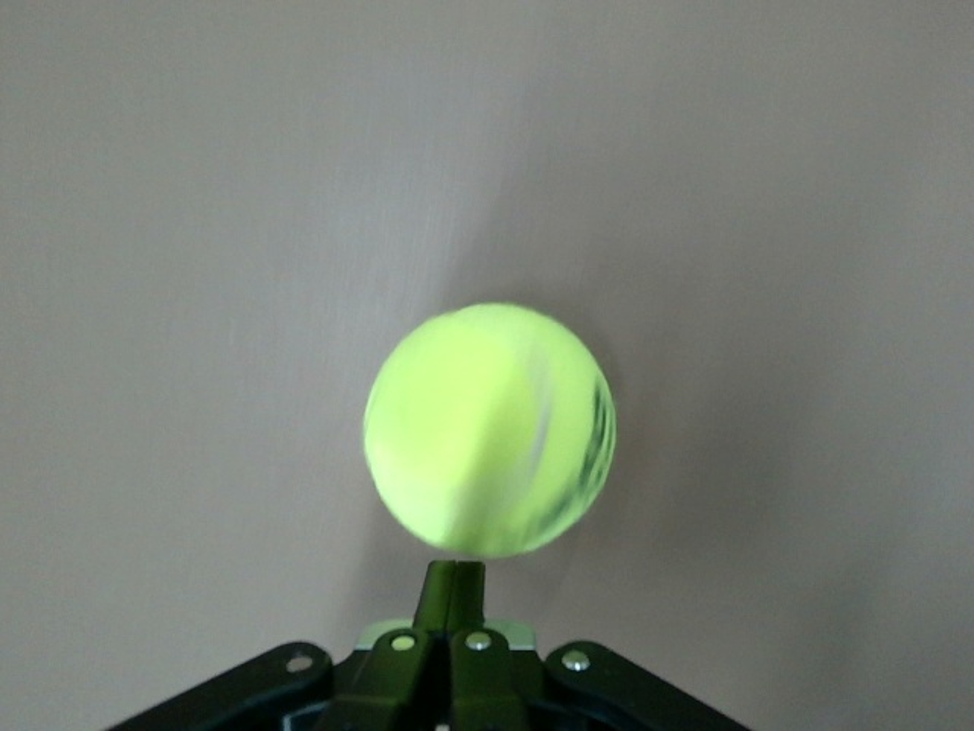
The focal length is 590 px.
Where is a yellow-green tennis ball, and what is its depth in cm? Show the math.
Pixel: (492, 411)
Edge pixels: (451, 313), (530, 550)
Apparent size = sqrt((530 - 451)**2 + (550 - 313)**2) = 250 px
Real size ~ 6.5 cm
Distance from the camera = focal length * real size / apparent size = 590 * 6.5 / 250 = 15.3 cm
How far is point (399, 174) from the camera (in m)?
0.172
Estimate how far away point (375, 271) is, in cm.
17.5
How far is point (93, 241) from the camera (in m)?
0.175
